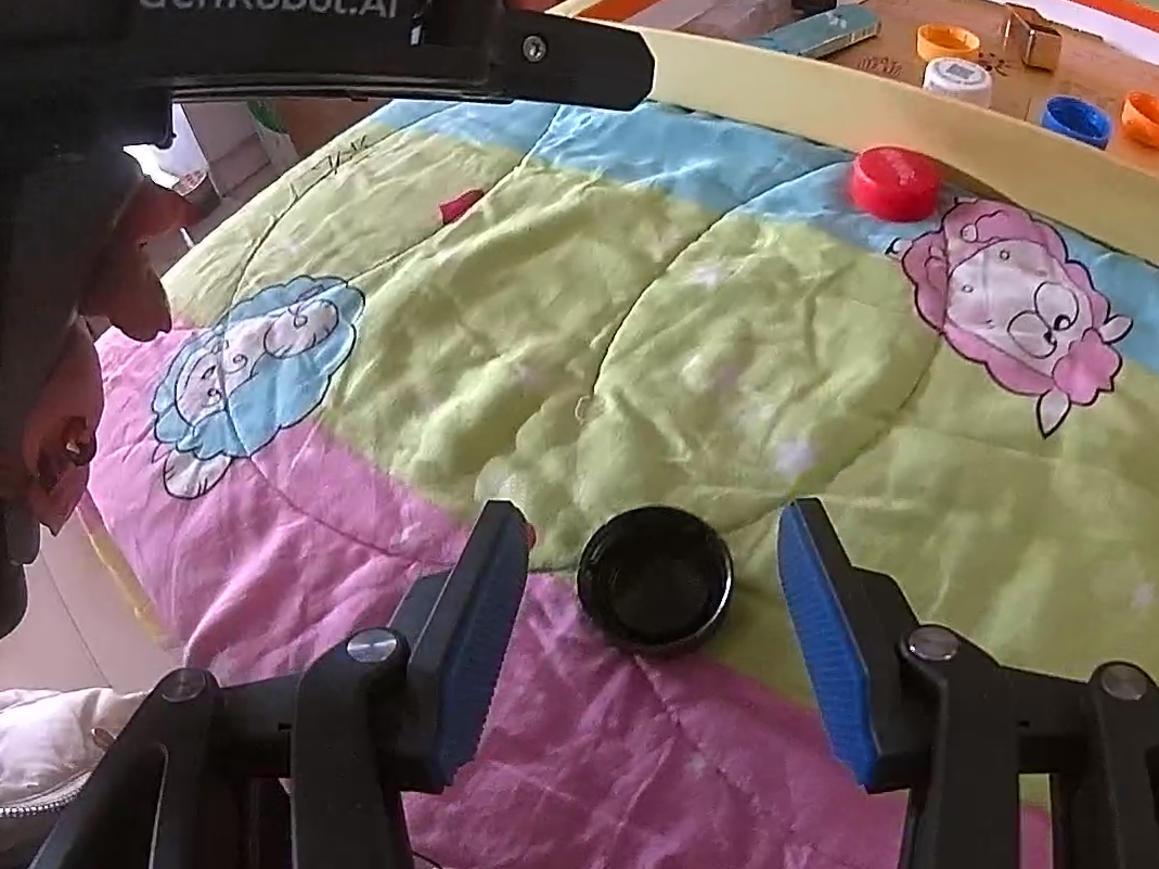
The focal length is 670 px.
To reach the black cap at (655,583), which vertical direction in the picture must the cardboard tray at (990,139) travel?
a) up
b) down
b) down
Would you say the red cap at (893,183) is farther from the viewer than the black cap at (655,583), or closer to the viewer?
a) closer
b) farther
b) farther
Looking at this image, is the red cap at (893,183) placed to the right or the left of the black cap at (655,583)?
a) right
b) left
a) right
If the cardboard tray at (990,139) stays put, which way does the black cap at (655,583) go to reach it, right or left?
a) left
b) right
b) right
Robot gripper fingers open to 0.01 m: is the black cap at (655,583) too wide to fit between them?
a) No
b) Yes
b) Yes
To reach the cardboard tray at (990,139), which is stationary, would the black cap at (655,583) move closer to the camera or farther from the camera?
a) farther
b) closer
a) farther
